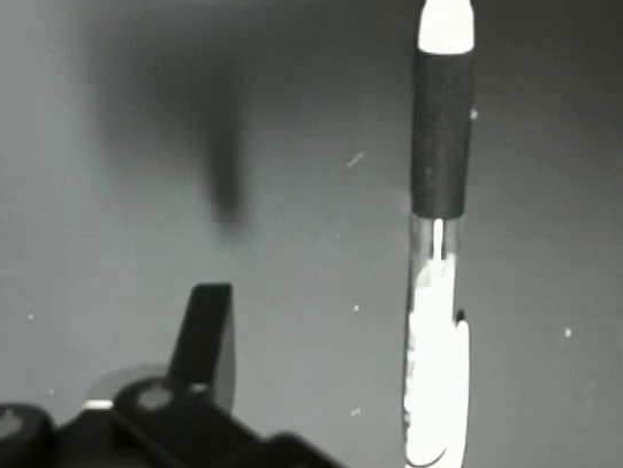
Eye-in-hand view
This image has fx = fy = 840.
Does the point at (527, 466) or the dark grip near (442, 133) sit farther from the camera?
the point at (527, 466)
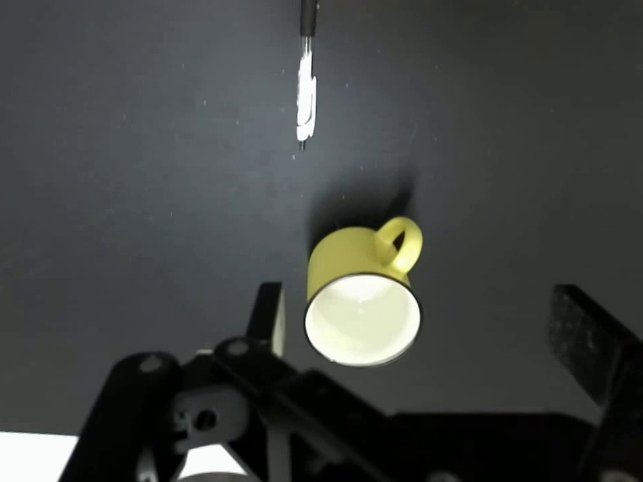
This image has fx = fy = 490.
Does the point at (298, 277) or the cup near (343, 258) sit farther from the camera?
the point at (298, 277)
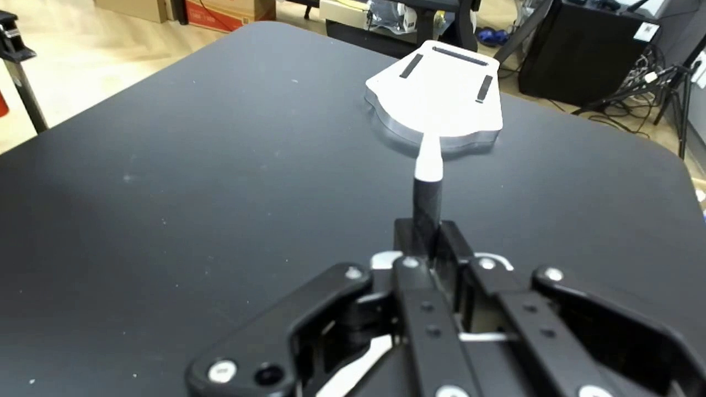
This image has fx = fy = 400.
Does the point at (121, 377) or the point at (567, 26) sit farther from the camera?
the point at (567, 26)
